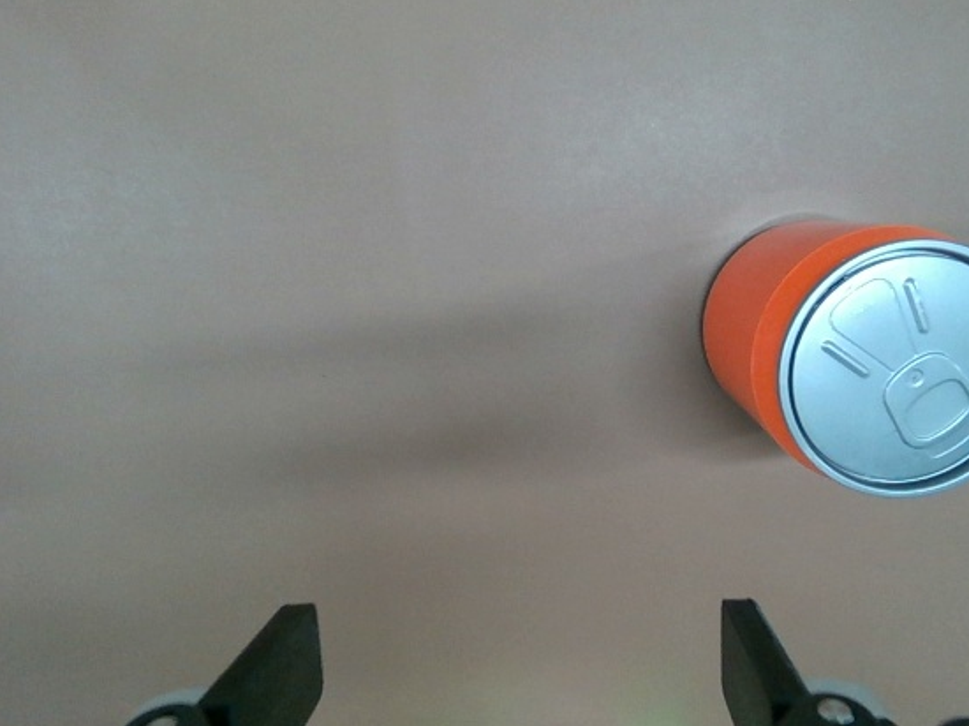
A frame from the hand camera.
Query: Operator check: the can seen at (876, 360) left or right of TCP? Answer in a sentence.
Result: The lateral correction needed for the can seen at (876, 360) is to the right.
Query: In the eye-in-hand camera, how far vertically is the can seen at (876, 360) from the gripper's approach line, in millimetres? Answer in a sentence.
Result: The gripper's vertical error to the can seen at (876, 360), expressed in its own frame, is 31 mm up.
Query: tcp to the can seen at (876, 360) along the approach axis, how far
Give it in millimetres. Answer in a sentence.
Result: Only counting the approach direction, the can seen at (876, 360) is forward of the fingertip plane by 260 mm.
